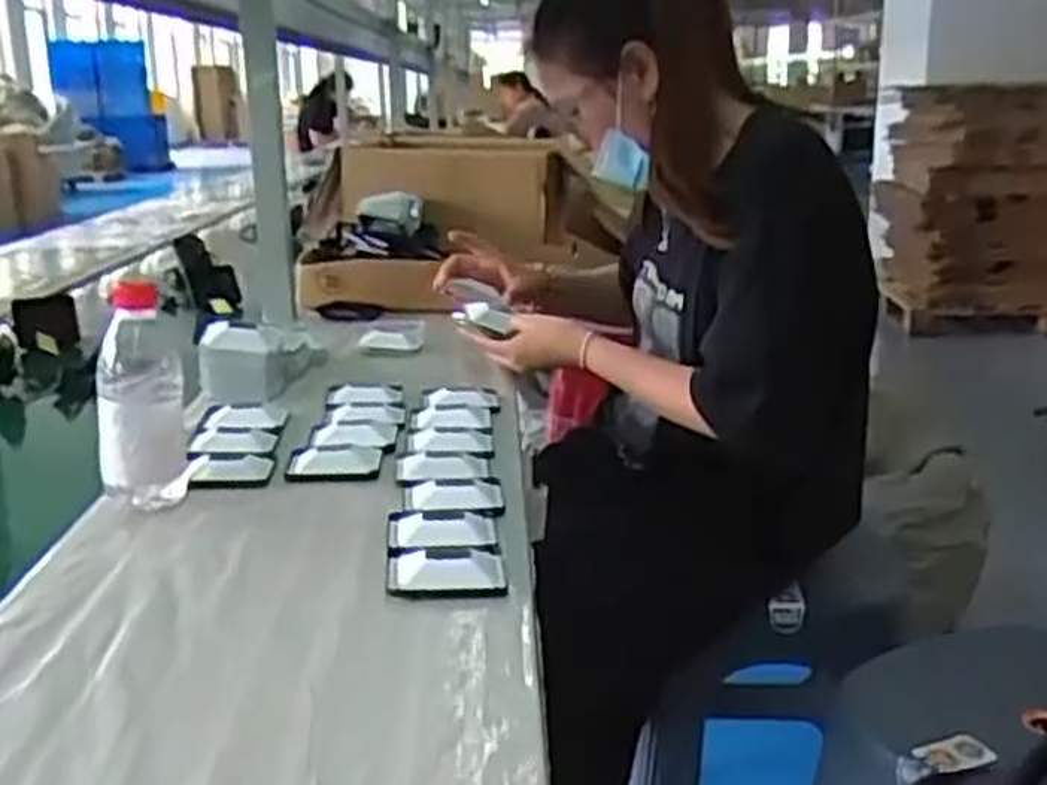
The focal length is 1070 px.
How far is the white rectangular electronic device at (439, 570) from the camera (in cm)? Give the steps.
Edges: (386, 573), (505, 573)
Real size ≈ 8.0 cm
Size in the image = 505 − 386 = 119 px
Distance = focal length × real size ÷ size in the image = 1070 × 8.0 ÷ 119 = 71.9 cm
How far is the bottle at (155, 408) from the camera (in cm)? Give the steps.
Edges: (119, 279), (165, 508)
Real size ≈ 18.2 cm
Size in the image = √((165 − 119)² + (508 − 279)²) = 234 px
Distance = focal length × real size ÷ size in the image = 1070 × 18.2 ÷ 234 = 83.2 cm
